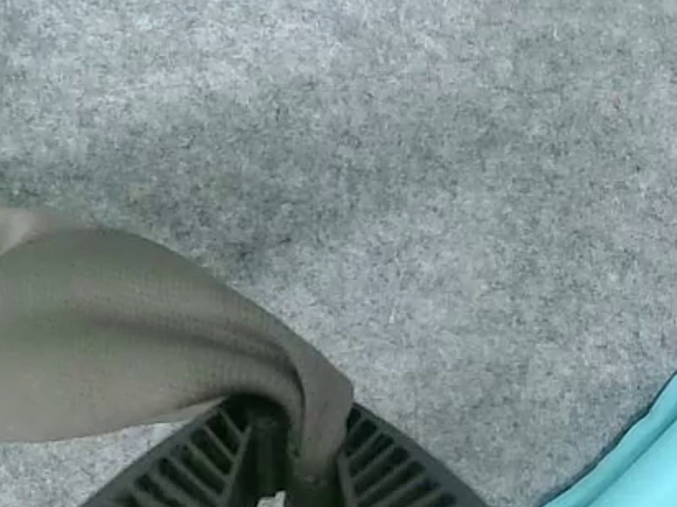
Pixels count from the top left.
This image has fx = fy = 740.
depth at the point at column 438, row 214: 29.2 centimetres
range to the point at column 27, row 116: 27.1 centimetres
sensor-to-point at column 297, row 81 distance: 28.4 centimetres
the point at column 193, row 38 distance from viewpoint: 27.9 centimetres
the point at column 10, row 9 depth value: 27.1 centimetres
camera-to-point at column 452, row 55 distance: 29.4 centimetres
